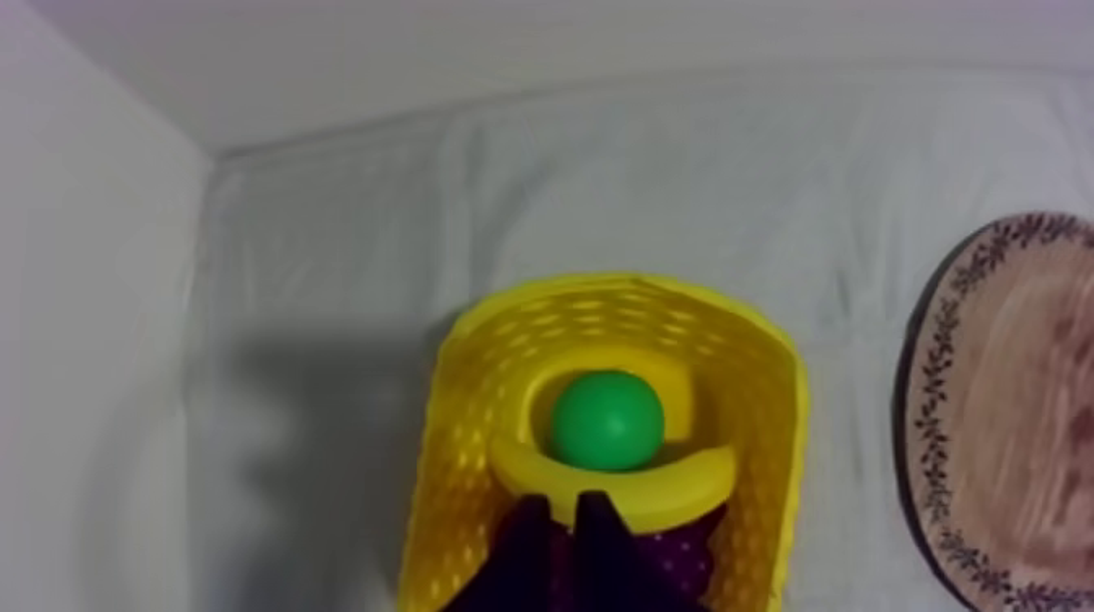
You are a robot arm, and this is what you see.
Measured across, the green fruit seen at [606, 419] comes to 6.4 cm.
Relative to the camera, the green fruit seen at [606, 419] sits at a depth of 34.8 cm.
